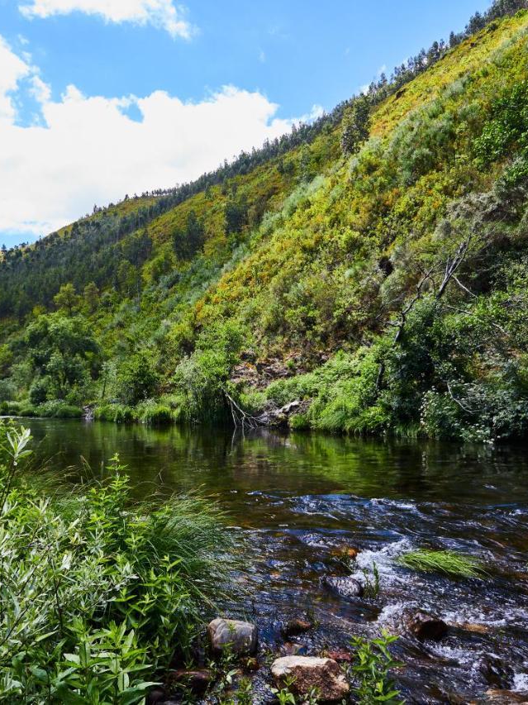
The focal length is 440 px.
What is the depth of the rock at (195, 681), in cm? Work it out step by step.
Edge pixels: (171, 676), (213, 676)
Actual size ≈ 30.2 cm
Size in the image = 213 - 171 = 42 px
Distance from the camera = focal length · actual size / size in the image = 440 · 30.2 / 42 = 316.4 cm
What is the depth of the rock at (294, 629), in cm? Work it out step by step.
Edge pixels: (280, 630), (312, 624)
Actual size ≈ 30.0 cm
Size in the image = √((312 - 280)² + (630 - 624)²) = 33 px
Distance from the camera = focal length · actual size / size in the image = 440 · 30.0 / 33 = 400.0 cm
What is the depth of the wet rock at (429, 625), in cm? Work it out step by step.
Edge pixels: (405, 617), (447, 634)
Actual size ≈ 41.4 cm
Size in the image = √((447 - 405)² + (634 - 617)²) = 45 px
Distance from the camera = focal length · actual size / size in the image = 440 · 41.4 / 45 = 404.8 cm
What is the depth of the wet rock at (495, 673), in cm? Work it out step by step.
Edge pixels: (477, 670), (512, 670)
Actual size ≈ 28.2 cm
Size in the image = 512 - 477 = 35 px
Distance from the camera = focal length · actual size / size in the image = 440 · 28.2 / 35 = 354.5 cm
